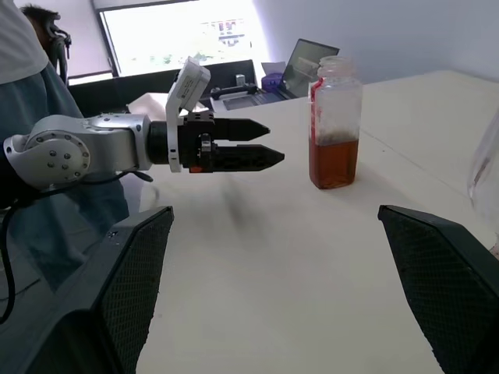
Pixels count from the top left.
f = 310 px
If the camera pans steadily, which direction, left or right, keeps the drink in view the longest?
Right
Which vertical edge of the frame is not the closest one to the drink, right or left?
Left
